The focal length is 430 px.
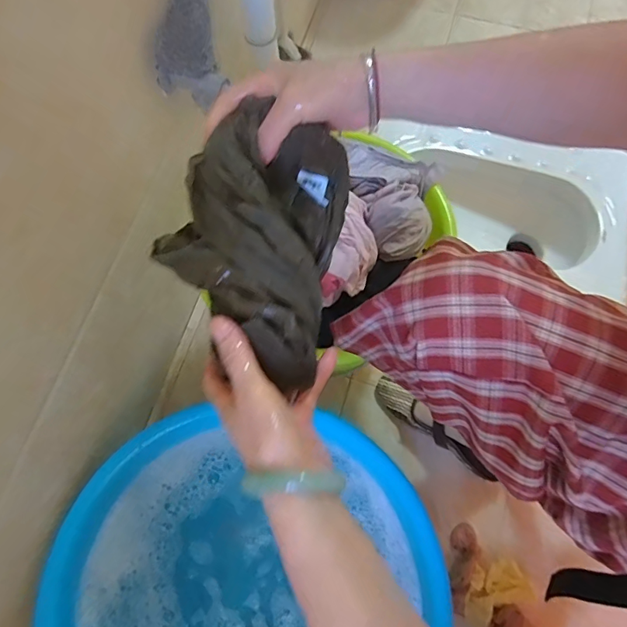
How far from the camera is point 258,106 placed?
353mm

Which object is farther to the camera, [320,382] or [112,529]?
[112,529]

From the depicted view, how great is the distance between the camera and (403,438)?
742mm

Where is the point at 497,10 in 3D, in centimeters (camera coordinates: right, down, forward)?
(42.6, -70.1, 100.5)

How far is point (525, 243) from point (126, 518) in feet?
3.245

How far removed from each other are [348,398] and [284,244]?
485 millimetres

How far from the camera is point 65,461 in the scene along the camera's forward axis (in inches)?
22.44

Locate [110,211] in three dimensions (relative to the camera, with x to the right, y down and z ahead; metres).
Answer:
(-0.232, -0.117, 0.496)

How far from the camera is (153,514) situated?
23.84 inches

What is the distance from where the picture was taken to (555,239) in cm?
100.9

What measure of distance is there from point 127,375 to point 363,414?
1.283 feet

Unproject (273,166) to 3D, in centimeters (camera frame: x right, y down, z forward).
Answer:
(-3.3, -12.1, 35.8)

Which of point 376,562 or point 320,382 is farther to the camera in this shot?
point 320,382

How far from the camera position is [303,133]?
353 mm

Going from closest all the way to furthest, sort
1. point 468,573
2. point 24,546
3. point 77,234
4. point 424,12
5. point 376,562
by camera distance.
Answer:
point 376,562 < point 77,234 < point 24,546 < point 468,573 < point 424,12

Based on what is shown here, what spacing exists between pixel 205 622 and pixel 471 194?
3.079 feet

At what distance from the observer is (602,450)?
0.344 meters

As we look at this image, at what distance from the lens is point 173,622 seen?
0.560 metres

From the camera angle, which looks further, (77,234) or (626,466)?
(77,234)

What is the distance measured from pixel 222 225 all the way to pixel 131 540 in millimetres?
505

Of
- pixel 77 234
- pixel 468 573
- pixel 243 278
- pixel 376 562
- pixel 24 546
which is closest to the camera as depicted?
pixel 376 562

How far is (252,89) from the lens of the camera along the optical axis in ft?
1.167

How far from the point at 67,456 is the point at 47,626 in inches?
8.14
